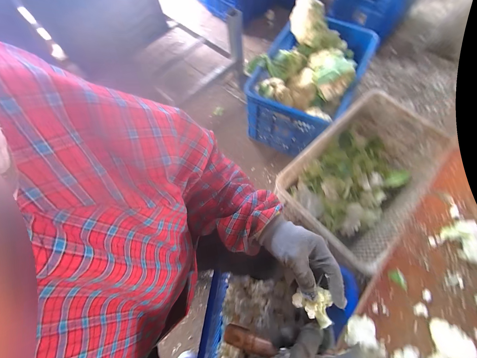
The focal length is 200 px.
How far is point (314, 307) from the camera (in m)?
0.26
